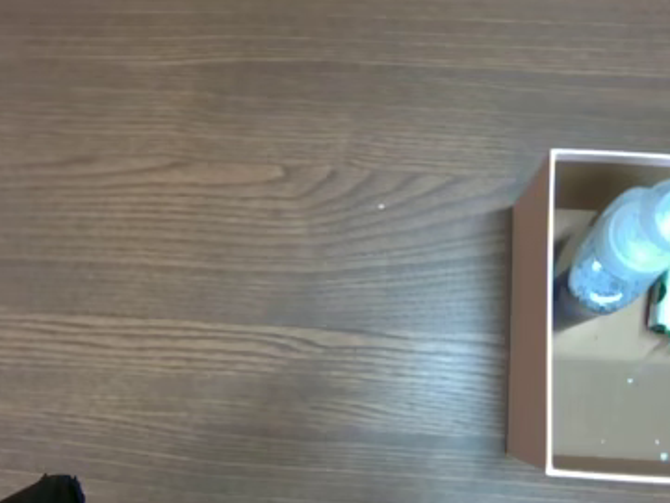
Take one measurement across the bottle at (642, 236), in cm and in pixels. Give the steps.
Real span ≈ 4.5 cm
Endpoints: (612, 201), (667, 266)
Span in pixels = √((667 - 612)² + (266 - 201)²) = 85 px
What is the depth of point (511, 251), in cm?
44.9
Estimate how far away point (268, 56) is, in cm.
47.6
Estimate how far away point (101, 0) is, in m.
0.48
